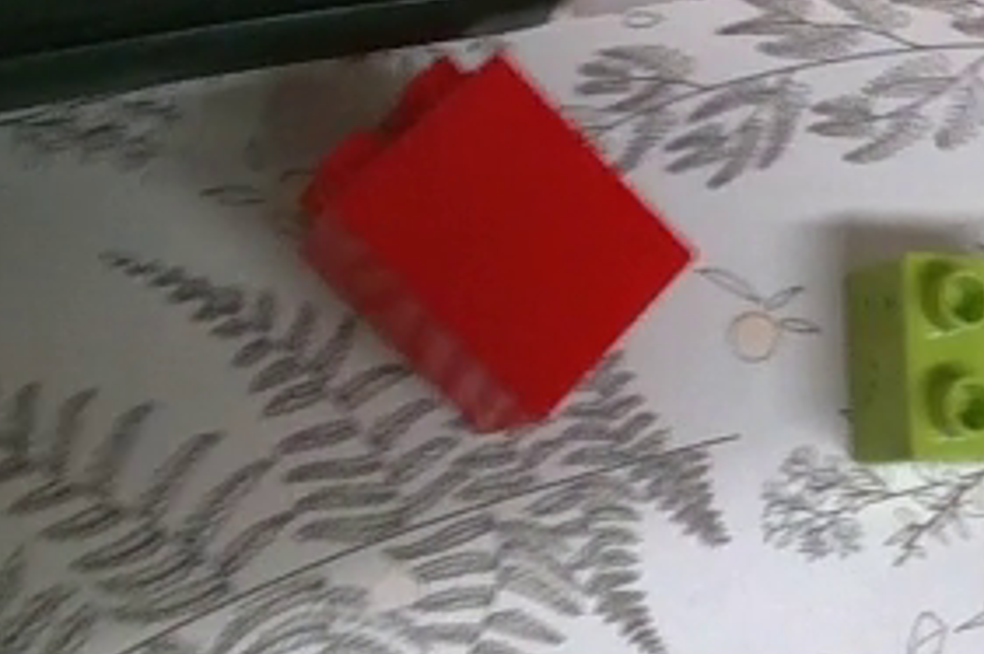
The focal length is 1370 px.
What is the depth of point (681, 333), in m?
0.21
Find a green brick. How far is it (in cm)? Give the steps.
Location: (968, 354)
Opposite edges: (968, 253), (968, 459)
Apparent span = 459 − 253 = 206 px
Real span ≈ 3.1 cm
Distance = focal length × real span ÷ apparent span = 1370 × 3.1 ÷ 206 = 20.6 cm
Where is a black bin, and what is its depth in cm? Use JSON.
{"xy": [22, 5], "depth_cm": 15.4}
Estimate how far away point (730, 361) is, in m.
0.21
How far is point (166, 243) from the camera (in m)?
0.19
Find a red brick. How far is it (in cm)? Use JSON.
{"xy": [495, 239], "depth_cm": 17.4}
